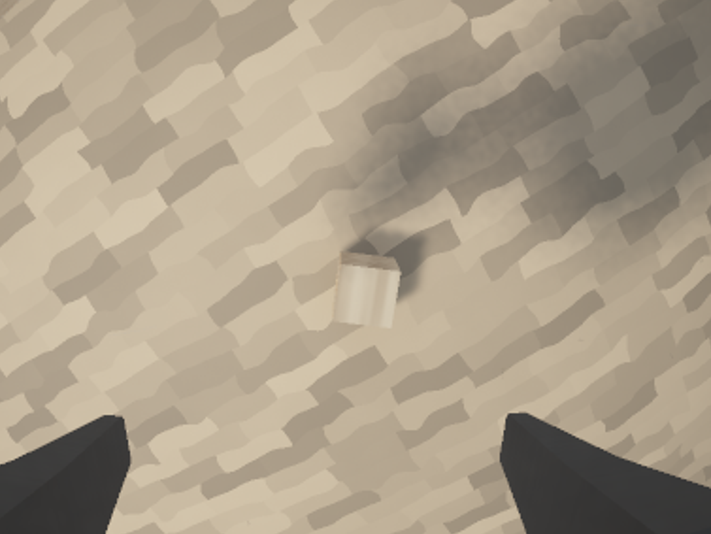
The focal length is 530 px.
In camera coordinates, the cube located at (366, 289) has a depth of 6.8in.
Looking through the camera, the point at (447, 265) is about 7.6in away.
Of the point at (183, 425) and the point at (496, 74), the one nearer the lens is the point at (496, 74).
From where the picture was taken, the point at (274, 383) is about 7.9in away.
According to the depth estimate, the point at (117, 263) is 7.4in from the camera.
